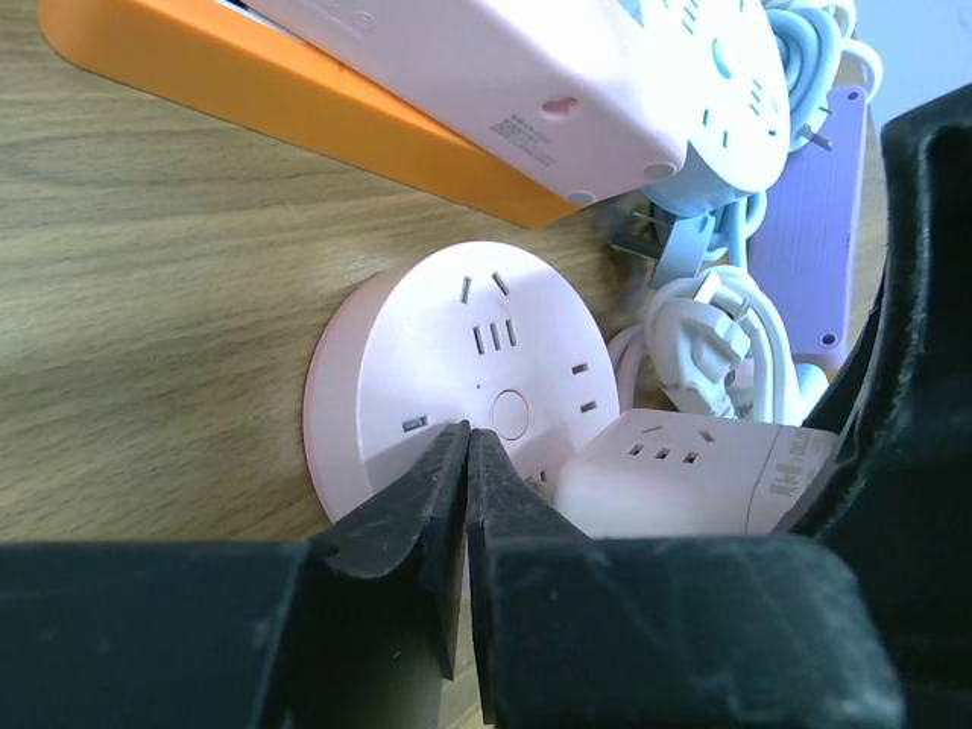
**Question:** Estimate the distance between the fingertips and the orange block located at (198, 53). (Unit: cm)
**Answer:** 10.5 cm

